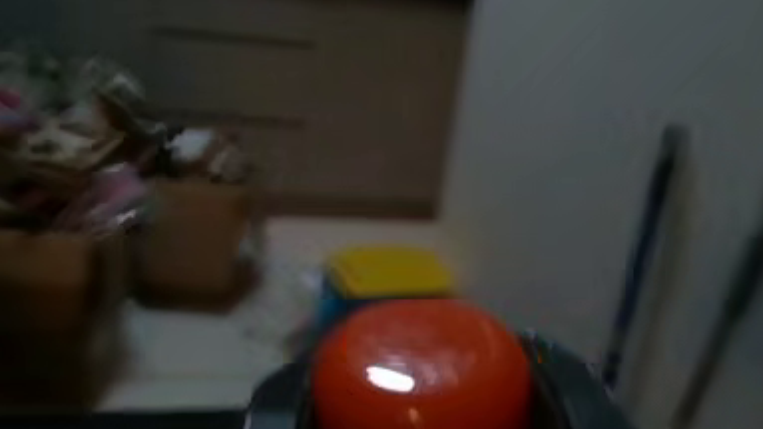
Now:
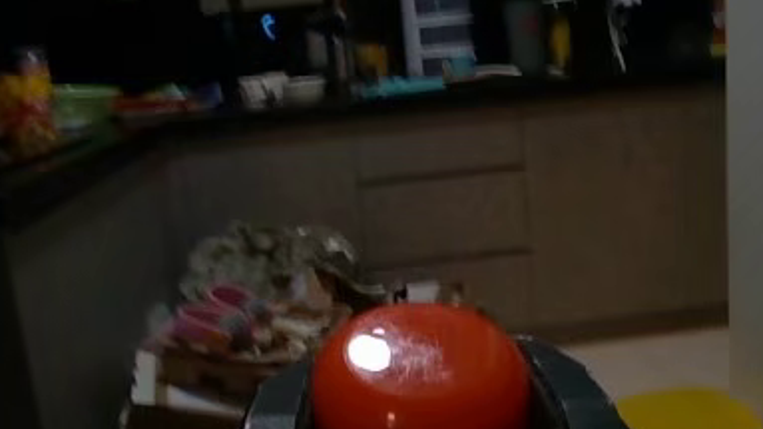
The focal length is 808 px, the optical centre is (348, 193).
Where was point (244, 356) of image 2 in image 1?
[14, 154]
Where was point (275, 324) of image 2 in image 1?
[49, 133]
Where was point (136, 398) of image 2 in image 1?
out of view
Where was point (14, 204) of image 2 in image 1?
out of view
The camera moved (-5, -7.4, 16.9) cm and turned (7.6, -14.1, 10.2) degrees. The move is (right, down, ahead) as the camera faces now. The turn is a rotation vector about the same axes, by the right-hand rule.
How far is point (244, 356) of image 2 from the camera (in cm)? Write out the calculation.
Match in image 1: (14, 154)
Lens distortion: small
Without the rotation = (14, 154) rotated by (-7.6, 14.1, -10.2) degrees = (235, 300)
Parallax in y = 300 - 356 = -56 px
Pixels from centre = 300 - 193 = 107 px
Depth = (focal length * move down - pixels from centre * move ahead) / parallax = (808 * (-7.4) - 107 * 16.9) / (-56) = (-5979.2 - 1808.3) / (-56) = -7787.5 / (-56) = 139.1 cm
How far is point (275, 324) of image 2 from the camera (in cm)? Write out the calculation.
Match in image 1: (49, 133)
Lens distortion: small
Without the rotation = (49, 133) rotated by (-7.6, 14.1, -10.2) degrees = (263, 275)
Parallax in y = 275 - 324 = -49 px
Pixels from centre = 275 - 193 = 82 px
Depth = (focal length * move down - pixels from centre * move ahead) / parallax = (808 * (-7.4) - 82 * 16.9) / (-49) = (-5979.2 - 1385.8) / (-49) = -7365 / (-49) = 150.3 cm
